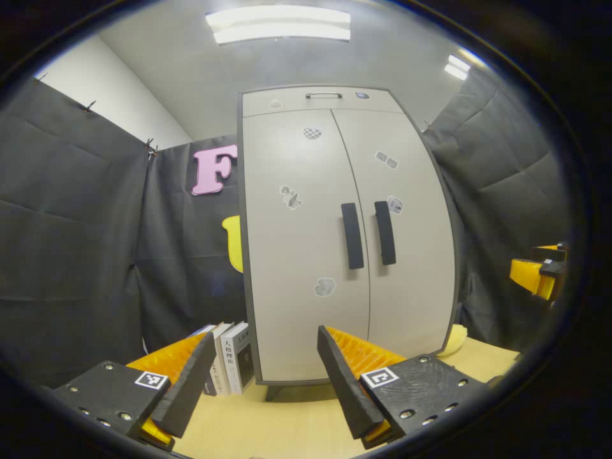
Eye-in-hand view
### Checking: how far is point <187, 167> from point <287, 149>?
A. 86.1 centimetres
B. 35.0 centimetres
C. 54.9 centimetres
A

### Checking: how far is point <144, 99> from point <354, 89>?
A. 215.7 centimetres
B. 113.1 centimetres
A

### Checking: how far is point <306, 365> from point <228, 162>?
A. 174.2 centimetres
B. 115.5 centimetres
B

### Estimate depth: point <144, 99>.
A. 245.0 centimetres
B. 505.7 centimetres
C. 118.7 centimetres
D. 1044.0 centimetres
C

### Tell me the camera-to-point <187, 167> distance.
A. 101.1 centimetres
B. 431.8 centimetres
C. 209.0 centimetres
A

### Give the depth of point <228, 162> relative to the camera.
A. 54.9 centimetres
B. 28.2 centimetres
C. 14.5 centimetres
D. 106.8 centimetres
D

